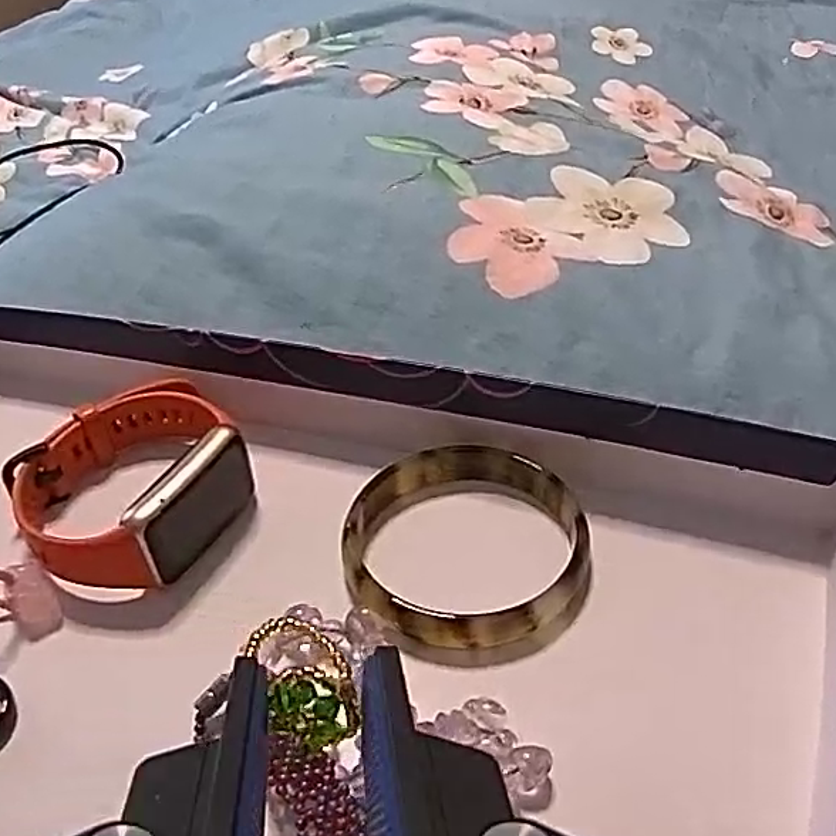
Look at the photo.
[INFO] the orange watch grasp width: 6.2cm.
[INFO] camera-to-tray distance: 17.6cm.
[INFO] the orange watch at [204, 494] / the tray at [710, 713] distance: 13.5cm.
